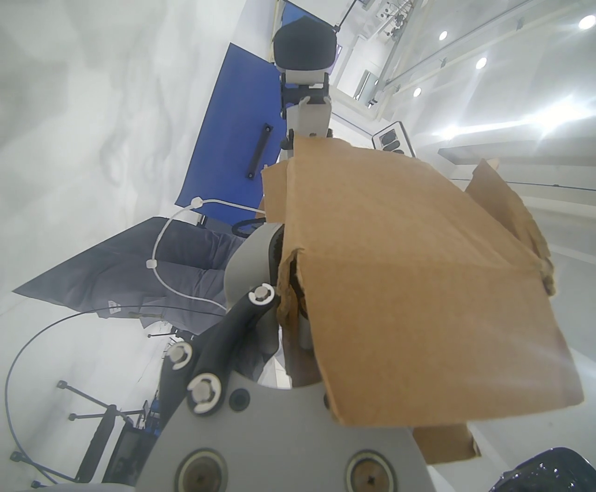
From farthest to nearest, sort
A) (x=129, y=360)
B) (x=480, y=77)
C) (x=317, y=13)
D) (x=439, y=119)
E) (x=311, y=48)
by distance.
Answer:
(x=439, y=119) → (x=480, y=77) → (x=317, y=13) → (x=129, y=360) → (x=311, y=48)

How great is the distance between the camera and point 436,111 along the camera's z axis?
5.54m

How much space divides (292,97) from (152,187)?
25.7cm

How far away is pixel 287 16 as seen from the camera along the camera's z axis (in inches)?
158.37

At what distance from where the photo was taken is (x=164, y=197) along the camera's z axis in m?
0.42

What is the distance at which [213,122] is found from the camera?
50.9 centimetres

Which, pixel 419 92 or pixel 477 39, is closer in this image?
pixel 477 39

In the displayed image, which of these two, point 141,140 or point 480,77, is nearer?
point 141,140

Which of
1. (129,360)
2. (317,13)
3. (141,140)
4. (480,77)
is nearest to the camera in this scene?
(141,140)

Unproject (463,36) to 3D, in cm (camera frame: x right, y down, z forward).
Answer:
(361.5, -437.4, 414.3)

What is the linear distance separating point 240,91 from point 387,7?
6960mm

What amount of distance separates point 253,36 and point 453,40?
174.65 inches

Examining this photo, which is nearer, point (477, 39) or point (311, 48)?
point (311, 48)

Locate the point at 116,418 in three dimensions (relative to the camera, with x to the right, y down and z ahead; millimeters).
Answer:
(-1468, 1454, 1747)

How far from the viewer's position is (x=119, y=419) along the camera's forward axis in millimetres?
1791

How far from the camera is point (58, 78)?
0.12 m

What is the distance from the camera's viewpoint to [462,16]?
3988 millimetres

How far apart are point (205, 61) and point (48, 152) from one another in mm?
316

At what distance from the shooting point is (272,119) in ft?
1.79

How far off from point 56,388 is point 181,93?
7.030 ft

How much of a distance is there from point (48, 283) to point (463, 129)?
714.4 centimetres

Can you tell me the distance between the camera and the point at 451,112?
16.917 ft

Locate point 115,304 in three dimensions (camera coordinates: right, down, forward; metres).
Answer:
(-0.505, 0.170, 0.624)
